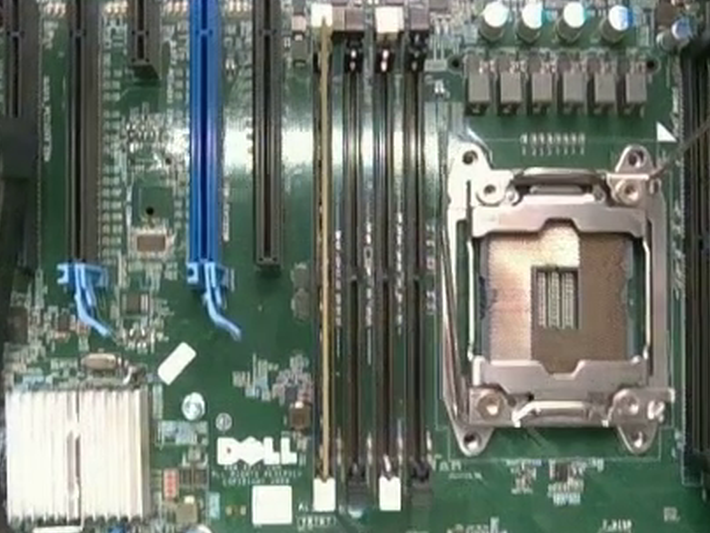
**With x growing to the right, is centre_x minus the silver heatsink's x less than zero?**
no

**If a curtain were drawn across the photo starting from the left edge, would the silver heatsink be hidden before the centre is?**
yes

